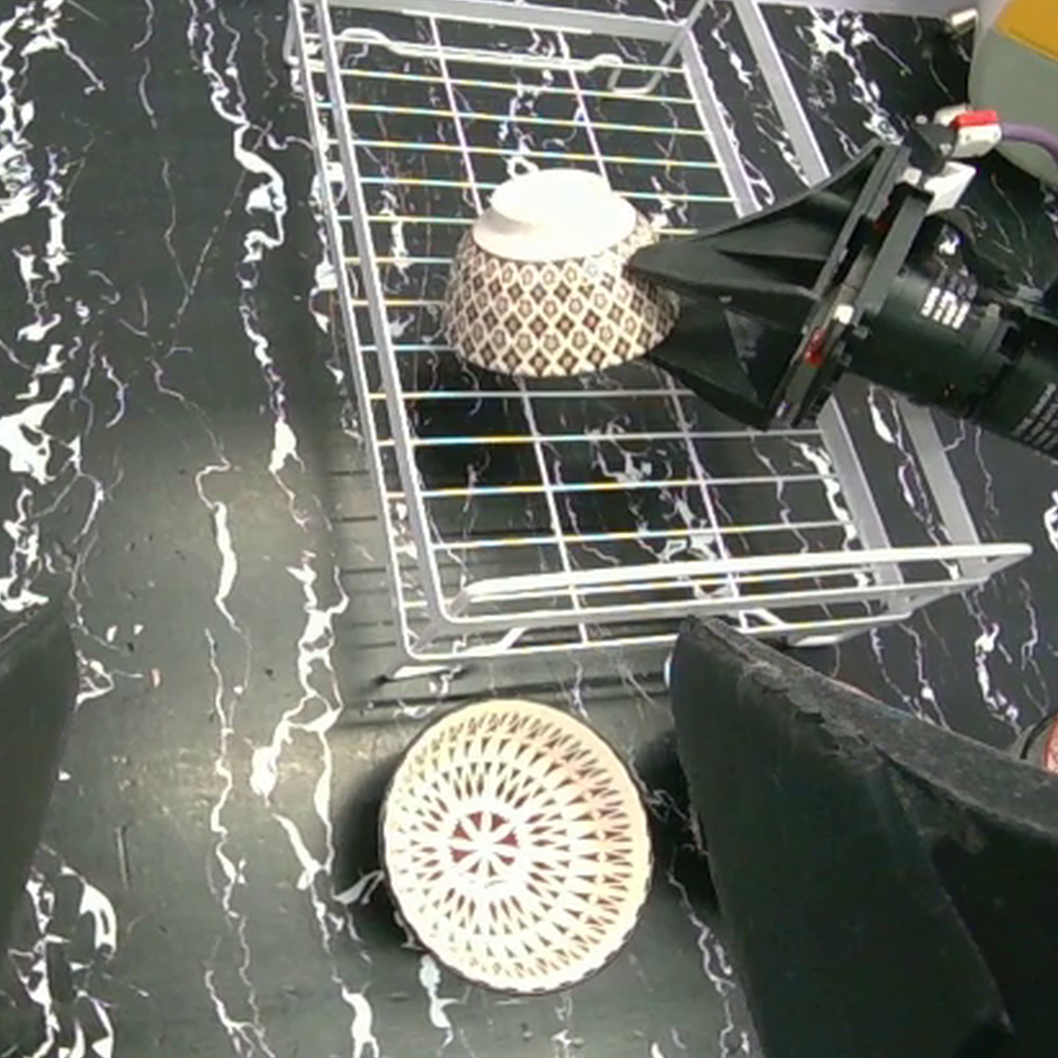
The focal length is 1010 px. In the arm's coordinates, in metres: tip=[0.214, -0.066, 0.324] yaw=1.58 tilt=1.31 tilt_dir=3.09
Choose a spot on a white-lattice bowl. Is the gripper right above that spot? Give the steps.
White-lattice bowl: at (516, 840)
Where the gripper would land: (193, 845)
Gap right in the picture ≈ 0.140 m
Gap up in the picture ≈ 0.007 m
Picture right, in the arm's axes = (cos(yaw), sin(yaw)) = (cos(1.58), sin(1.58)) = (-0.009, 1.000)
Picture up, in the arm's axes = (-sin(yaw), cos(yaw)) = (-1.000, -0.009)
Move = gap right × picture right + gap up × picture up = 0.140 × (-0.009, 1.000) + 0.007 × (-1.000, -0.009) = (-0.008, 0.140) m
Target = tip + move = (0.214, -0.066) + (-0.008, 0.140) = (0.206, 0.074) m
Distance to move = √((-0.008)² + 0.140²) = 0.140 m
Lined up (within 0.02 m)? 0.140 ≥ 0.02, so no
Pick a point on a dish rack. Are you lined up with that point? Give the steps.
Dish rack: at (590, 510)
Where the gripper would land: (193, 845)
Gap right in the picture ≈ 0.196 m
Gap up in the picture ≈ 0.178 m
Picture right, in the arm's axes = (cos(yaw), sin(yaw)) = (cos(1.58), sin(1.58)) = (-0.009, 1.000)
Picture up, in the arm's axes = (-sin(yaw), cos(yaw)) = (-1.000, -0.009)
Move = gap right × picture right + gap up × picture up = 0.196 × (-0.009, 1.000) + 0.178 × (-1.000, -0.009) = (-0.180, 0.194) m
Target = tip + move = (0.214, -0.066) + (-0.180, 0.194) = (0.034, 0.128) m
Distance to move = √((-0.180)² + 0.194²) = 0.265 m
Lined up (within 0.02 m)? 0.265 ≥ 0.02, so no
